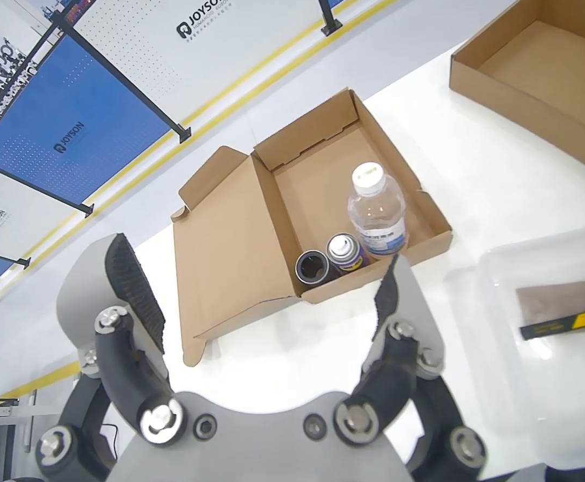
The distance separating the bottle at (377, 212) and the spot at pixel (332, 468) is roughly 26 centimeters.
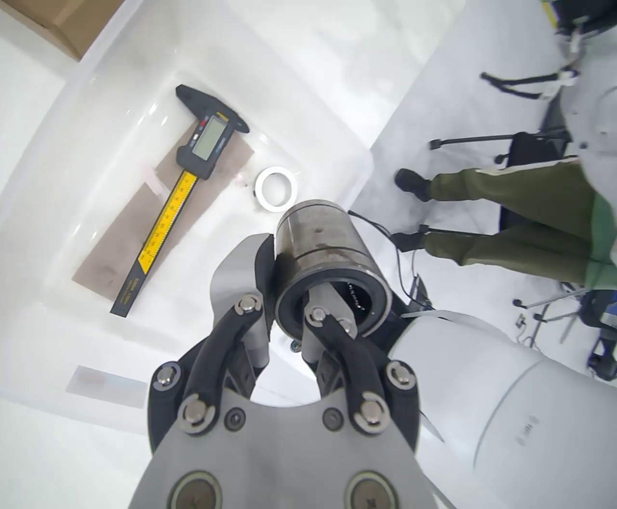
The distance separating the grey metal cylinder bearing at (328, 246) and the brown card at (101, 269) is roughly 23 centimeters.
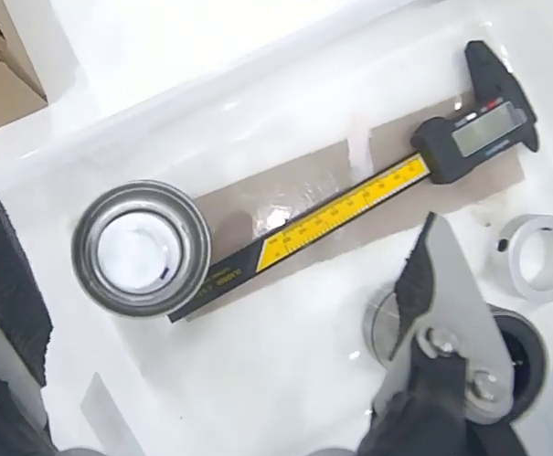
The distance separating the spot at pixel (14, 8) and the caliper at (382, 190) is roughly 22 centimeters.
